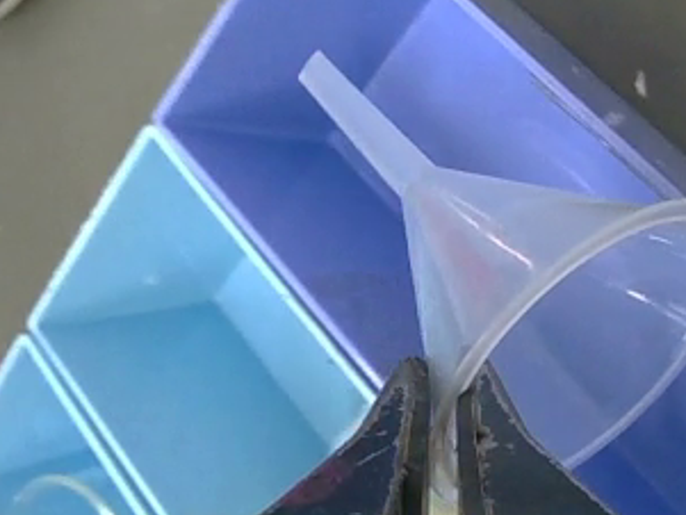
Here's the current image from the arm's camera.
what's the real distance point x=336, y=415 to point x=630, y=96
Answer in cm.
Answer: Estimated: 13.5 centimeters.
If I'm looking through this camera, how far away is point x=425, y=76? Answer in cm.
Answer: Depth: 26.2 centimeters.
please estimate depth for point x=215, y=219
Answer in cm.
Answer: 27.6 centimeters or so.
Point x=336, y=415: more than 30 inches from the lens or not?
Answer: no
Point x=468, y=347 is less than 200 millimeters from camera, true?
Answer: yes
